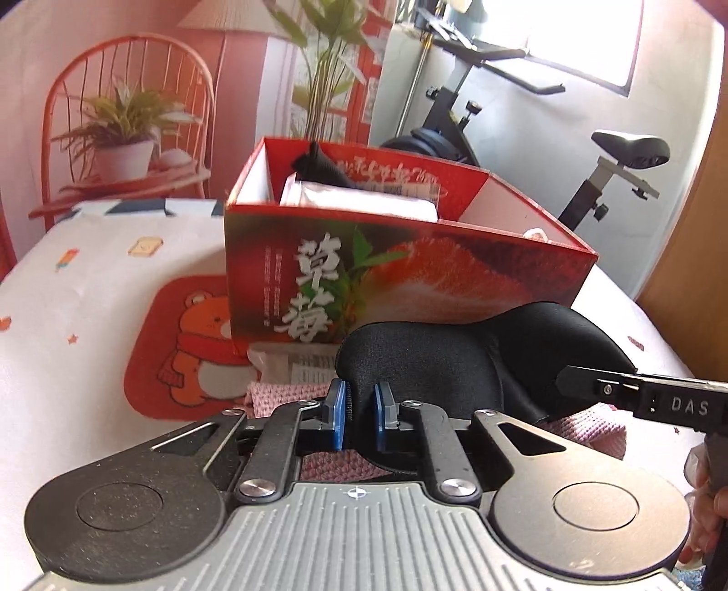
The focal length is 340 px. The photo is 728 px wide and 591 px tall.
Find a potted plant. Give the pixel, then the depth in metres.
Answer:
(123, 137), 0.540 metres

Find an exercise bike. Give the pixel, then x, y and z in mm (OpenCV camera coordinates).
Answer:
(443, 115), at (302, -675, 1037)

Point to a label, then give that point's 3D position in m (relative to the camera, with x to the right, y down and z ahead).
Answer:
(291, 364), at (-0.046, 0.040, 0.235)

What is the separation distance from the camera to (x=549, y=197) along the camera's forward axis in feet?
3.543

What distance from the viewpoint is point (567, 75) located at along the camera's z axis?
0.849 metres

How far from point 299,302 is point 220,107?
0.690m

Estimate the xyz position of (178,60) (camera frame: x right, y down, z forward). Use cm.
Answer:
(-38.8, -53.5, 51.3)

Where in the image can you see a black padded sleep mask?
(478, 359)

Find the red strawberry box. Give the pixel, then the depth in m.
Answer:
(401,277), 0.235 m

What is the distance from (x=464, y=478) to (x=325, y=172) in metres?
0.324

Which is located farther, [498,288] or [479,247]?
[498,288]

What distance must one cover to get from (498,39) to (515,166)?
0.680 metres

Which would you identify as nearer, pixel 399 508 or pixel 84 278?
pixel 399 508

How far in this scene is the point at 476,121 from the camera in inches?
48.30

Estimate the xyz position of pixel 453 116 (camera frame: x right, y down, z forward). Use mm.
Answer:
(334, -666, 1019)

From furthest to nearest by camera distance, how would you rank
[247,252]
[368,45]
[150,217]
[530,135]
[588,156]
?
[530,135], [588,156], [368,45], [150,217], [247,252]

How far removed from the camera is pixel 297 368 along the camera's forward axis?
23.3 centimetres

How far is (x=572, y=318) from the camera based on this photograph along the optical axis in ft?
0.631

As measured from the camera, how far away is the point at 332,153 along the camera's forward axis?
38.4cm

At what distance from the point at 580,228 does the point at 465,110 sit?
23.48 inches

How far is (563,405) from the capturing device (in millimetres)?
179

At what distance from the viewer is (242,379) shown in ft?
0.814
